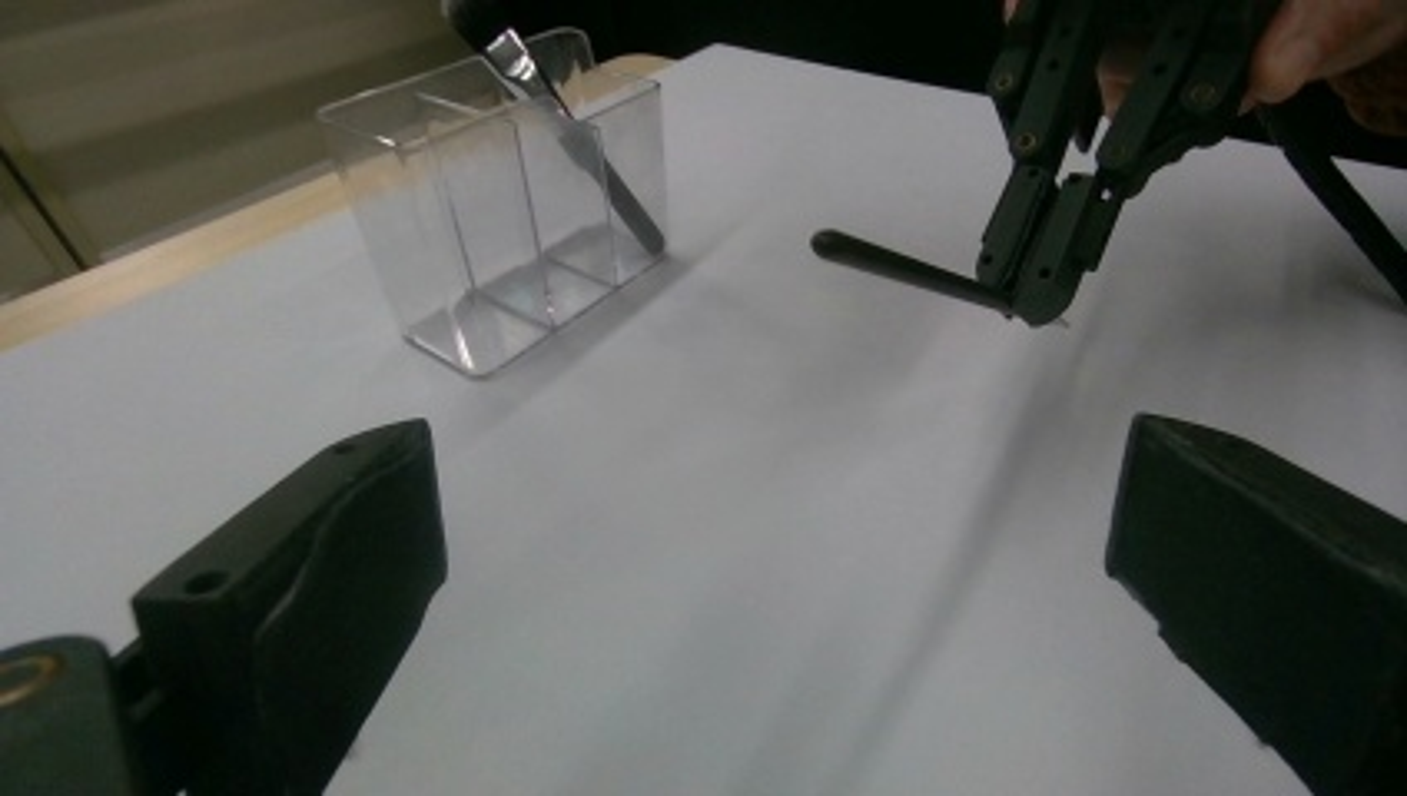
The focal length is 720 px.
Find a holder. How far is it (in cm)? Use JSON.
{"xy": [506, 187], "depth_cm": 26.7}
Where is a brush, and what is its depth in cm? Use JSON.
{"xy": [506, 58], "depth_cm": 30.2}
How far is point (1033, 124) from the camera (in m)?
0.207
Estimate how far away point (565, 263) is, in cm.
30.7
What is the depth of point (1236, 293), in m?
0.332
